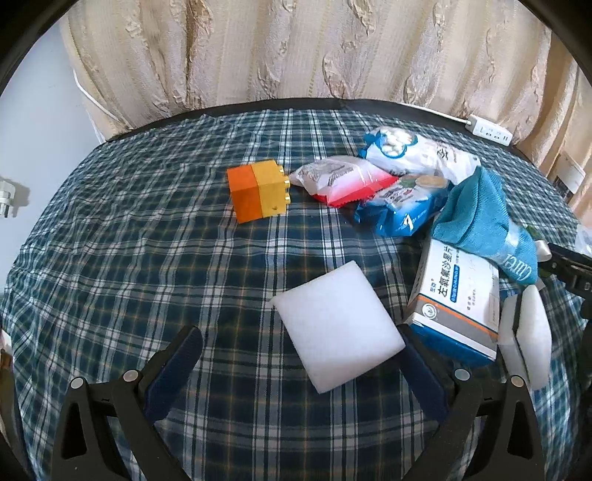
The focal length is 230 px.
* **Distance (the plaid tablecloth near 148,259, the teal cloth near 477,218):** 0.23 metres
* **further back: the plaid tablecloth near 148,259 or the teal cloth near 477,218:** The plaid tablecloth
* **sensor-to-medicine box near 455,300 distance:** 0.11 metres
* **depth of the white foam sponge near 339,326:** 0.09 metres
